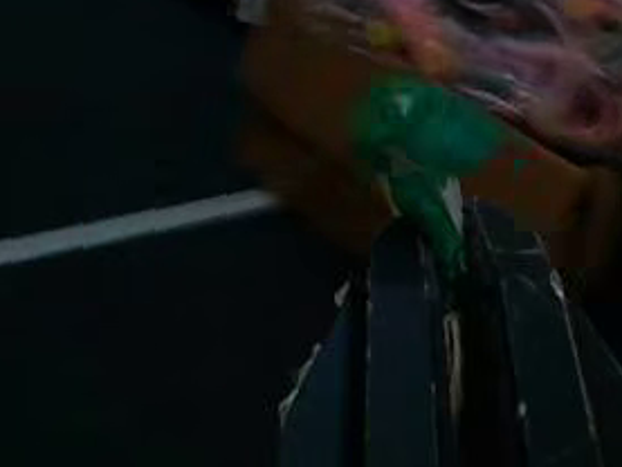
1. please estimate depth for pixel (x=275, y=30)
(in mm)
1082 mm.
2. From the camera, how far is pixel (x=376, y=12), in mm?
1006 mm.
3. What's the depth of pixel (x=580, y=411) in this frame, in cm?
7.3 cm.
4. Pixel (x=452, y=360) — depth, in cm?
8.2 cm.
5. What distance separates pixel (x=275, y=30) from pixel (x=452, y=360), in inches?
40.7 in.
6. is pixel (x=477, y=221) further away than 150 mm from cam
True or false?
False.
